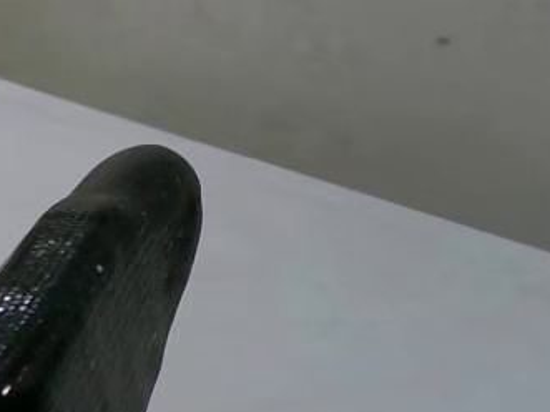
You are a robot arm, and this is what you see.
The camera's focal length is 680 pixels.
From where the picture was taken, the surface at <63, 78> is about 0.891 m away.
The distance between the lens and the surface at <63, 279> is 0.068 m.
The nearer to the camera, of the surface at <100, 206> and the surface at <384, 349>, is the surface at <100, 206>.
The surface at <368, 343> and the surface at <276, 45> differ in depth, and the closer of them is the surface at <368, 343>.
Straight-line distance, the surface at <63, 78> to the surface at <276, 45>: 0.300 m.
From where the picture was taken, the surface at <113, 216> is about 0.077 m away.
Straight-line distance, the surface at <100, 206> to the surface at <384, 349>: 0.295 m.
